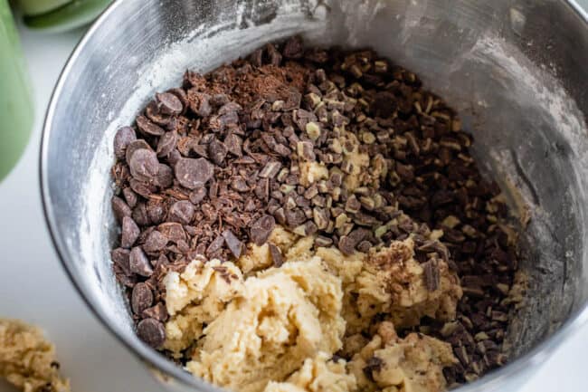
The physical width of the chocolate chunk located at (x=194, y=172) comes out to 16 millimeters.
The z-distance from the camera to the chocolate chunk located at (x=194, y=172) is 435 millimeters.
